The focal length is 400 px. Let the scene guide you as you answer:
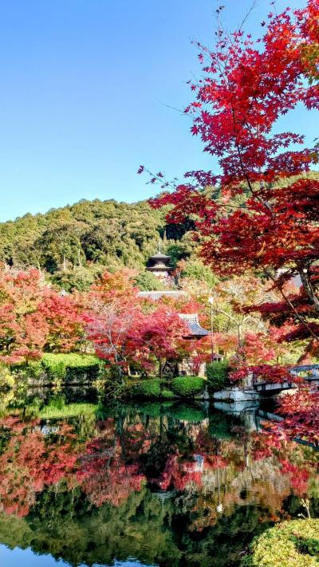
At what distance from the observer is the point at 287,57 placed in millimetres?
3822

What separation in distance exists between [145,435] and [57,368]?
1297 cm

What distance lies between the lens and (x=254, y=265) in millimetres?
4645

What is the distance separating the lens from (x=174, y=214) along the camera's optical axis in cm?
471

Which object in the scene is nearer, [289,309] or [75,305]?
[289,309]

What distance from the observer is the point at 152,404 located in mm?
17188

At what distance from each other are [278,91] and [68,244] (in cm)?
4290

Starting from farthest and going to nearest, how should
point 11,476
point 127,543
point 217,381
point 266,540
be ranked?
point 217,381
point 11,476
point 127,543
point 266,540

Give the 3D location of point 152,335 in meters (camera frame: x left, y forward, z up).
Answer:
(0.30, 18.11, -2.33)

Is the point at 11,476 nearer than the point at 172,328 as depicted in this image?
Yes

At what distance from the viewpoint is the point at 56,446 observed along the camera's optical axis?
10391mm

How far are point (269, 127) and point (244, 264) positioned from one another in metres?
1.71

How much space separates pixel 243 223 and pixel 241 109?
115 centimetres

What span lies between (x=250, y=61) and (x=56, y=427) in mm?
11816

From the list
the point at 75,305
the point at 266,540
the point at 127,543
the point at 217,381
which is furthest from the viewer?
the point at 75,305

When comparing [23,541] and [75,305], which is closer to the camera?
[23,541]

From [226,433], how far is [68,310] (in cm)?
1441

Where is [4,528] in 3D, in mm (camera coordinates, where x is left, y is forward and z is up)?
(2384, 6188, -3764)

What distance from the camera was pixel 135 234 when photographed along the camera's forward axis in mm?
49469

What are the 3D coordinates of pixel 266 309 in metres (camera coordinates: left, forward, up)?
(-2.10, 7.86, -0.50)

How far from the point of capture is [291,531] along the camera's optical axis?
161 inches

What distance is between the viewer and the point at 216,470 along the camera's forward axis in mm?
8227

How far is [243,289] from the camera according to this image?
20719 millimetres
